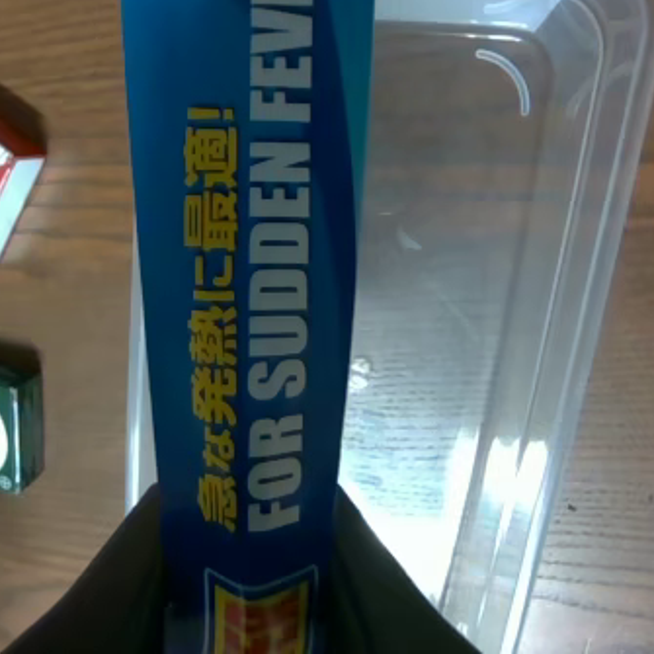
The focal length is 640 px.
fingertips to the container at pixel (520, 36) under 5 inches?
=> no
